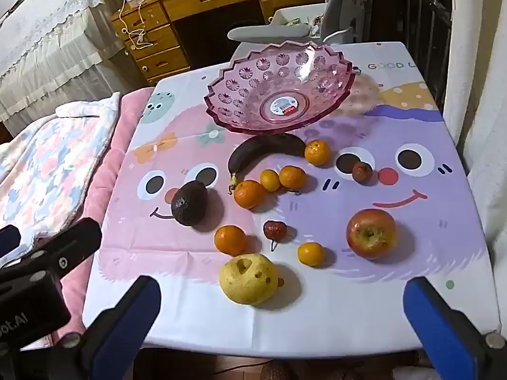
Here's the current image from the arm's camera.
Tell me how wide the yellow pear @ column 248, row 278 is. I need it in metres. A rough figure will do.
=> 0.07 m
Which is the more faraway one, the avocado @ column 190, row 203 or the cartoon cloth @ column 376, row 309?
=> the avocado
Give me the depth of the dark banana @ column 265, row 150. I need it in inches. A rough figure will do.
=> 19 in
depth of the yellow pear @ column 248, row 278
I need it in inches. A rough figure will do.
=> 13 in
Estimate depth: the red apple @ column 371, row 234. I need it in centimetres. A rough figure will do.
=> 34 cm
